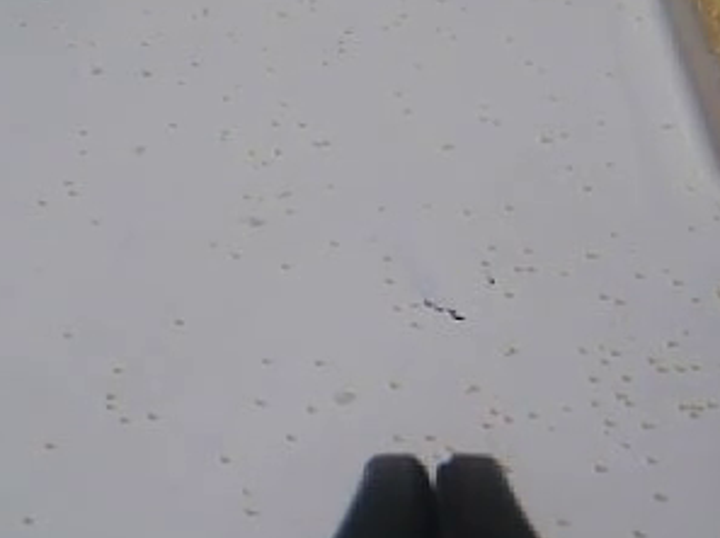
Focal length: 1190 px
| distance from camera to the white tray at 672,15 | 411 millimetres |
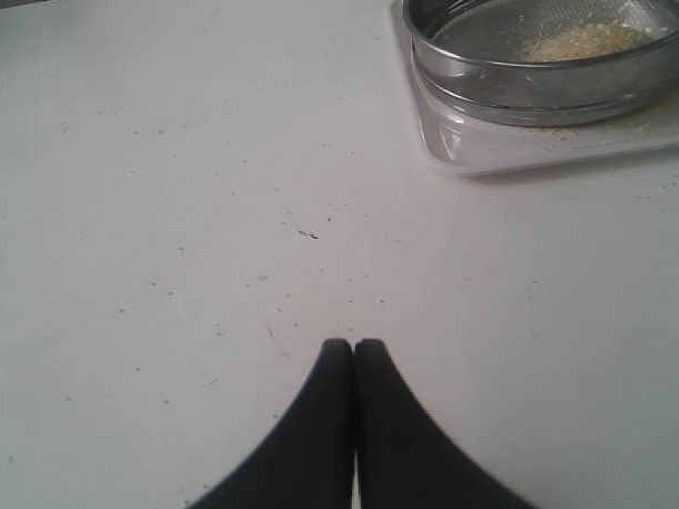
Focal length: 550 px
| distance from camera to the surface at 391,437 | 80 millimetres |
